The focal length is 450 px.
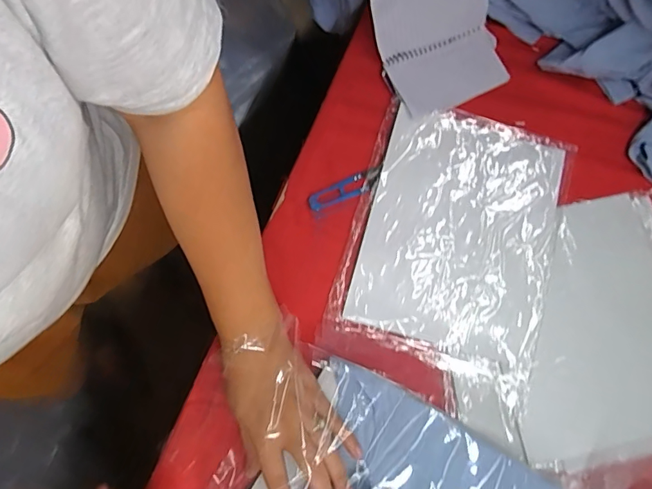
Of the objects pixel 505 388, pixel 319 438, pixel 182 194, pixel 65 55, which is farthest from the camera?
pixel 505 388

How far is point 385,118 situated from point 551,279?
0.871ft

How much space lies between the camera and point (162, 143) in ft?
1.098

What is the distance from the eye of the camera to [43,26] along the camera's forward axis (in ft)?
0.670

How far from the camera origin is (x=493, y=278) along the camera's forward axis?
500 mm

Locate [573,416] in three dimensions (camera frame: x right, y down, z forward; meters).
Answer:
(0.260, 0.180, 0.471)

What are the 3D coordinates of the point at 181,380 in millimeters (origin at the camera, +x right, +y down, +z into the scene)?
(-392, 370, 1221)

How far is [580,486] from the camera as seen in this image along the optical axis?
1.490ft

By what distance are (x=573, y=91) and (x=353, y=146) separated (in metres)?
0.286

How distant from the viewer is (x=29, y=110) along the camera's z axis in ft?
0.710

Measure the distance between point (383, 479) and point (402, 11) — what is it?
500mm

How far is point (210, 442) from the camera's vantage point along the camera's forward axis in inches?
18.06

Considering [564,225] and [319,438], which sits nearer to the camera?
[319,438]

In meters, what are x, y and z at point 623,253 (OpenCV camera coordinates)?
(0.336, 0.011, 0.507)

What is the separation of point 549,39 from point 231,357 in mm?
530

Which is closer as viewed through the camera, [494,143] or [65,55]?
[65,55]

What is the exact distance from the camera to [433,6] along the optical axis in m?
0.521

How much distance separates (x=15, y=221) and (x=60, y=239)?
9.8cm

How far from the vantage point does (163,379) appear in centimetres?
121.0

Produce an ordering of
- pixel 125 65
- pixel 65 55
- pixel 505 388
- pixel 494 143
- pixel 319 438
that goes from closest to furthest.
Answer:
pixel 65 55, pixel 125 65, pixel 319 438, pixel 505 388, pixel 494 143

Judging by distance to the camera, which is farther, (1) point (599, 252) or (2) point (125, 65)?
(1) point (599, 252)

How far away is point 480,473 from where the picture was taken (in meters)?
0.427

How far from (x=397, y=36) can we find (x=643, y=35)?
271mm
